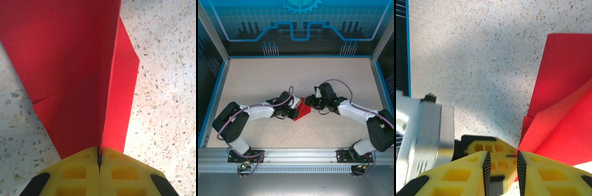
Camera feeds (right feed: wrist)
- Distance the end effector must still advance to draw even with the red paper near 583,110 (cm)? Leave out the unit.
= 6.7
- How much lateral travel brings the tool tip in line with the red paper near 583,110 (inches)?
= right by 3.1
